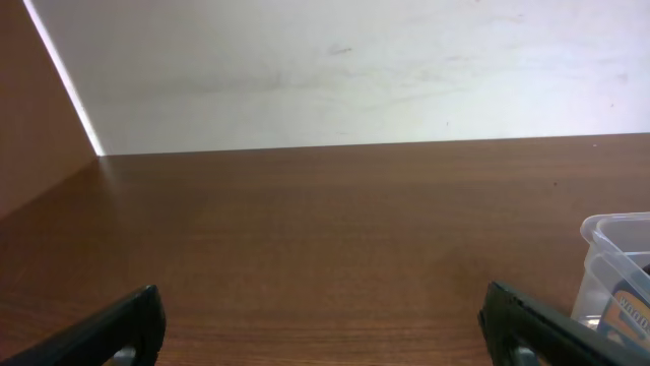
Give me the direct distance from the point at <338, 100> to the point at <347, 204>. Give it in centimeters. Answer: 22.8 cm
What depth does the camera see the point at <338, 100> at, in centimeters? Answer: 59.5 cm
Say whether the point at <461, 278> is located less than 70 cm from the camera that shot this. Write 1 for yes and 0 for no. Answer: 1
